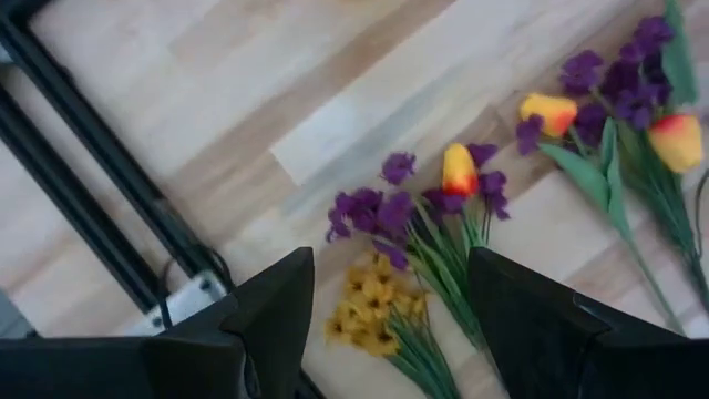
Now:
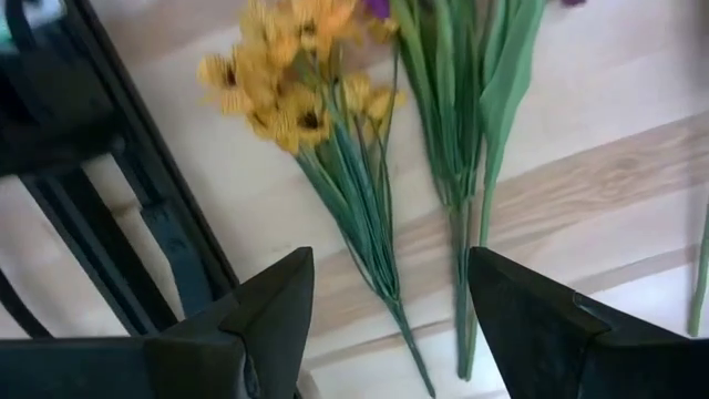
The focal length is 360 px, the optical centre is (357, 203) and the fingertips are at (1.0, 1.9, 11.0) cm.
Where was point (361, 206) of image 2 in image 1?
[424, 366]
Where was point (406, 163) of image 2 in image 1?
[444, 331]
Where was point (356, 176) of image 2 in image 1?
[414, 349]
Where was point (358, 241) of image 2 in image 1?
[432, 391]
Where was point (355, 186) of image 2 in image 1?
[418, 357]
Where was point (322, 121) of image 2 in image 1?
[391, 336]
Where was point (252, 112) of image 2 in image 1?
[351, 339]
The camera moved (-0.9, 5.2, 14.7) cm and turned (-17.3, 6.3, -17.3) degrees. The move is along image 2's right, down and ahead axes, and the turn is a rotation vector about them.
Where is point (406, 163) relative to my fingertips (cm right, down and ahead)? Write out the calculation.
In image 1: (444, 331)
Lens distortion: small
Corrected for the turn = (444, 331) rotated by (17.3, -6.3, 17.3) degrees = (376, 230)
Disparity in y = 230 - 163 = 67 px
Pixels from centre = 230 - 203 = 27 px
Depth = (focal length * move down - pixels from centre * move ahead) / disparity = (360 * 5.2 - 27 * 14.7) / 67 = (1872 - 396.9) / 67 = 1475.1 / 67 = 22.0 cm
Right of the camera = (x - centre x) * depth / focal length = (406 - 357) * 22.0 / 360 = 3.0 cm
Down from the camera = (y - centre y) * depth / focal length = (163 - 203) * 22.0 / 360 = -2.4 cm
From the fingertips = (right, down, depth) - fingertips = (3.0, -2.4, 22.0) - (1.0, 1.9, 11.0) = (2.0, -4.3, 11.0) cm
Between the fingers? no
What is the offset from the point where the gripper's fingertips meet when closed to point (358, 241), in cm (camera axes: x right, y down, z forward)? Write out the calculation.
In image 1: (432, 391)
Lens distortion: small, but the point shifts too little to triangulate reliably
Estimated depth ~ 22.0 cm
Right of the camera = (x - centre x) * depth / focal length = (358 - 357) * 22.0 / 360 = 0.1 cm
Down from the camera = (y - centre y) * depth / focal length = (241 - 203) * 22.0 / 360 = 2.3 cm
From the fingertips = (right, down, depth) - fingertips = (0.1, 2.3, 22.0) - (1.0, 1.9, 11.0) = (-0.9, 0.4, 11.0) cm
Between the fingers? no
